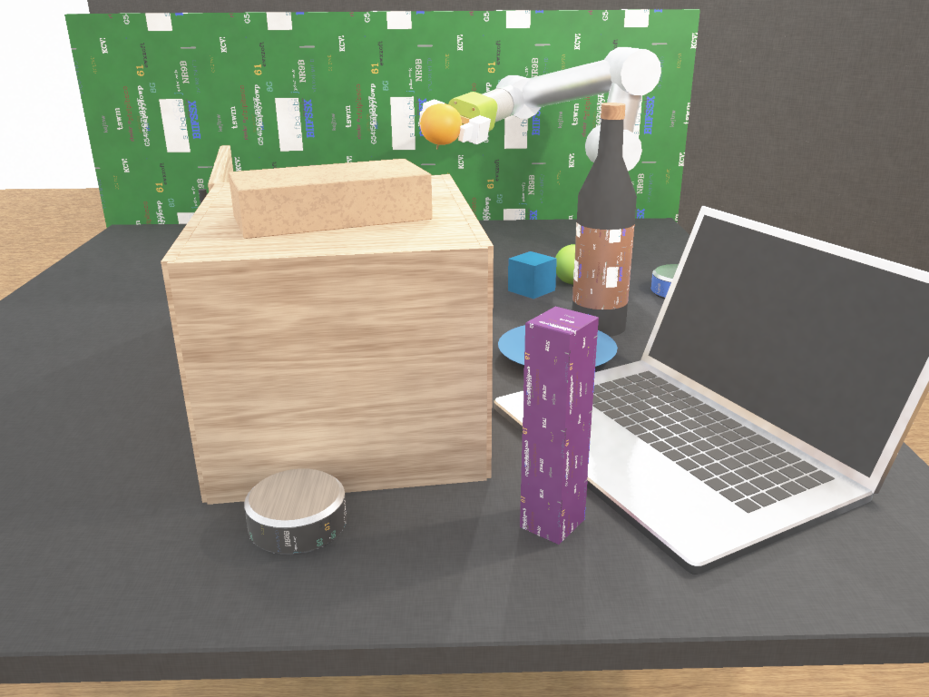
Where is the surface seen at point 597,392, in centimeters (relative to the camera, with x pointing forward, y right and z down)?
(89.0, 15.1, 5.0)

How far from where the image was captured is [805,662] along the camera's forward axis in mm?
575

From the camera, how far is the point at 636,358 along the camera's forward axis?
3.287 ft

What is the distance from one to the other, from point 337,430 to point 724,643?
0.362 m

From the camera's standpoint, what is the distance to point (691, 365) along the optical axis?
903mm

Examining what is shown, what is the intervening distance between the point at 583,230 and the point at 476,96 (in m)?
0.386

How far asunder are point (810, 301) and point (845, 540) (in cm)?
24.6

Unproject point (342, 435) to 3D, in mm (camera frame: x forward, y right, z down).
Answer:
(709, -111, 79)

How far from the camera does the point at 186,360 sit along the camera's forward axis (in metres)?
0.660

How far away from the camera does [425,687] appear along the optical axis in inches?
57.49

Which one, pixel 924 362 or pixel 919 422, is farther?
pixel 919 422

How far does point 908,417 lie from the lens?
69.4 cm

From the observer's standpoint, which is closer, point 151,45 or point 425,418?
point 425,418

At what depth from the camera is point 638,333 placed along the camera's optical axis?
42.42 inches

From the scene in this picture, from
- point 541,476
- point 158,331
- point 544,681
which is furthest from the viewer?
point 544,681

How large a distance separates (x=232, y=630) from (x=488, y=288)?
0.338m

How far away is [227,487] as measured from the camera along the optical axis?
0.715 m

